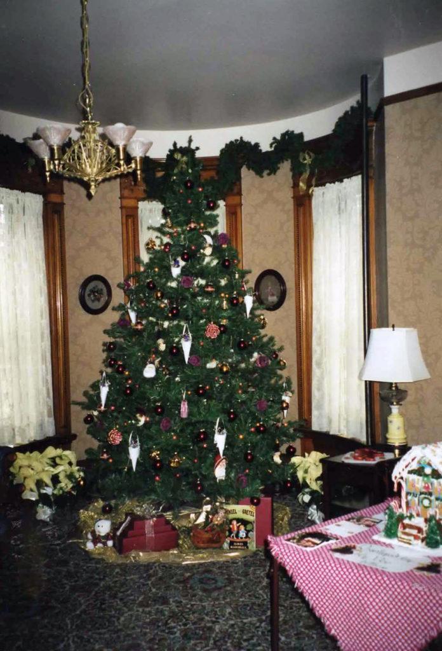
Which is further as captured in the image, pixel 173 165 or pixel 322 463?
pixel 173 165

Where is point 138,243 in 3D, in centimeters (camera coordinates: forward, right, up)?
(667, -97, 96)

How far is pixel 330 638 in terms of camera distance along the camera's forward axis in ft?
9.98

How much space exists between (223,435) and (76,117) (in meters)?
3.82

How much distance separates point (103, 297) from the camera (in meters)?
6.62

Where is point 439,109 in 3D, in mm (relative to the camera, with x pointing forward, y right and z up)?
(4461, 1710, 1690)

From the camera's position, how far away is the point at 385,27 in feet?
13.9

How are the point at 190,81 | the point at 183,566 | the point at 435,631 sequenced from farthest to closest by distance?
1. the point at 190,81
2. the point at 183,566
3. the point at 435,631

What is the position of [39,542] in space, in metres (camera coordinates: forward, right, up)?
(4.51, -1.44, -1.72)

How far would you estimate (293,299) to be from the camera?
649 cm

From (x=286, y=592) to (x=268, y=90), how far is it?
4.32m

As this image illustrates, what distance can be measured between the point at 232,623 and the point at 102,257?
4442mm

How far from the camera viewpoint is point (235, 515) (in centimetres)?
432

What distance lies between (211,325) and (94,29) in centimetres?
232

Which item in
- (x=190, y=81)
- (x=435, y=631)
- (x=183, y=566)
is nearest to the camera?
(x=435, y=631)

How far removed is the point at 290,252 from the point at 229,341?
2.26 m

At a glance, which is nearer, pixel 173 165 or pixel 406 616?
pixel 406 616

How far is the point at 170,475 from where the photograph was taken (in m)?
4.44

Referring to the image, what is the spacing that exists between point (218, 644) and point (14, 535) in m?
2.35

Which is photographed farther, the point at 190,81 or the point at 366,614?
the point at 190,81

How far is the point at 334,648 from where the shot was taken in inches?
116

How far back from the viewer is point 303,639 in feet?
10.0

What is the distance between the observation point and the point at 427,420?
178 inches
